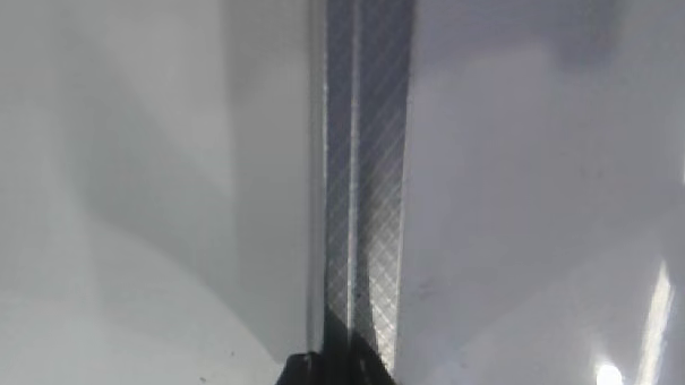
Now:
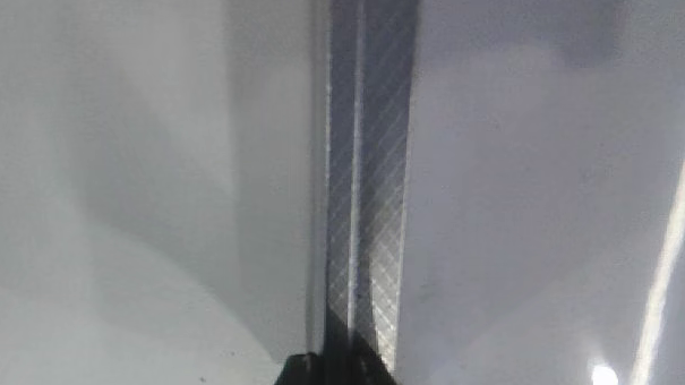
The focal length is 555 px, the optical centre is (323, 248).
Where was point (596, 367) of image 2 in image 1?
[598, 365]
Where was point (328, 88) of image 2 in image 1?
[327, 87]
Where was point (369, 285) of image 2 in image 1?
[368, 285]
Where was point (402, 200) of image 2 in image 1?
[402, 199]
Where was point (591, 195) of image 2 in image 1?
[594, 193]
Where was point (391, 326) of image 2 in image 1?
[390, 325]
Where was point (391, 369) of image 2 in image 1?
[390, 368]
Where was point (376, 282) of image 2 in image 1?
[375, 281]
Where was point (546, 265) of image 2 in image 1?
[548, 264]
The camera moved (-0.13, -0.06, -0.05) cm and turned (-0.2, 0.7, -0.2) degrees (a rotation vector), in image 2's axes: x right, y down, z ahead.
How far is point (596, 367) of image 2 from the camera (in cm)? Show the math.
In image 1: (598, 365)
Lens distortion: small
Corrected for the turn = (598, 365) rotated by (0.2, -0.7, 0.2) degrees = (589, 363)
Parallax in x = 589 - 596 = -7 px, too small to triangulate
Depth: about 13.5 cm
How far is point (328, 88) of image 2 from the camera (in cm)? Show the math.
In image 1: (327, 87)
Lens distortion: small
Corrected for the turn = (327, 87) rotated by (0.2, -0.7, 0.2) degrees = (321, 85)
Parallax in x = 321 - 328 = -7 px, too small to triangulate
Depth: about 10.4 cm
